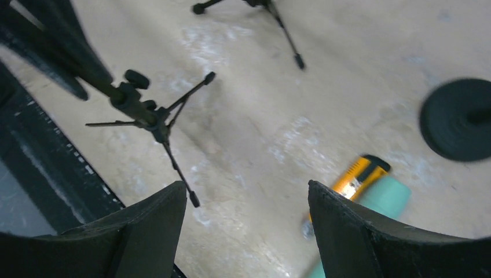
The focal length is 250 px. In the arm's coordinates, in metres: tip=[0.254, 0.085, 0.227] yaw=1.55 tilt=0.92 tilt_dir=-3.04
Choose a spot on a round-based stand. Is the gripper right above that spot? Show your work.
Round-based stand: at (455, 109)
Spot straight below the gripper: (272, 175)
Error right in the picture ≈ 0.234 m
Error up in the picture ≈ 0.084 m
Picture right, in the arm's axes = (cos(yaw), sin(yaw)) = (cos(1.55), sin(1.55)) = (0.021, 1.000)
Picture up, in the arm's axes = (-sin(yaw), cos(yaw)) = (-1.000, 0.021)
Move = error right · picture right + error up · picture up = 0.234 · (0.021, 1.000) + 0.084 · (-1.000, 0.021) = (-0.079, 0.236) m
Goal = tip + move = (0.254, 0.085) + (-0.079, 0.236) = (0.175, 0.321) m
Length of the move = √((-0.079)² + 0.236²) = 0.249 m
Lined up (within 0.02 m)? 0.249 ≥ 0.02, so no
